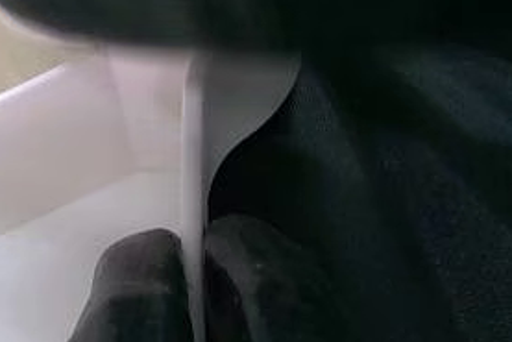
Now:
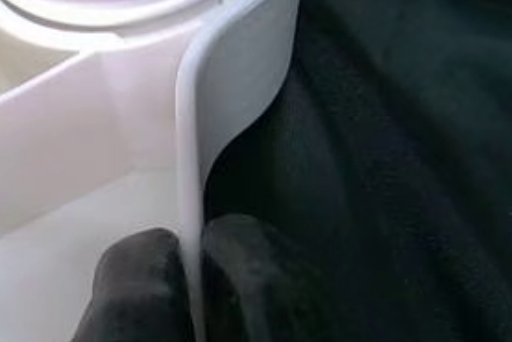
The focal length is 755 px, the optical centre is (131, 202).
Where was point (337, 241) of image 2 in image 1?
[343, 250]
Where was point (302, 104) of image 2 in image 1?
[313, 113]
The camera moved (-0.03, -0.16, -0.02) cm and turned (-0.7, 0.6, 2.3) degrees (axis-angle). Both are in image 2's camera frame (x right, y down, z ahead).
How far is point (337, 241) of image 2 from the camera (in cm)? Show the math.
In image 1: (343, 250)
Lens distortion: small
Without the rotation = (343, 250) rotated by (0.7, -0.6, -2.3) degrees = (336, 232)
Parallax in y = 232 - 241 = -9 px, too small to triangulate
Depth ≈ 13.7 cm
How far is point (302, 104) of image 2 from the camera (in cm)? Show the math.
In image 1: (313, 113)
Lens distortion: small
Without the rotation = (313, 113) rotated by (0.7, -0.6, -2.3) degrees = (301, 97)
Parallax in y = 97 - 104 = -7 px, too small to triangulate
Depth ≈ 15.1 cm
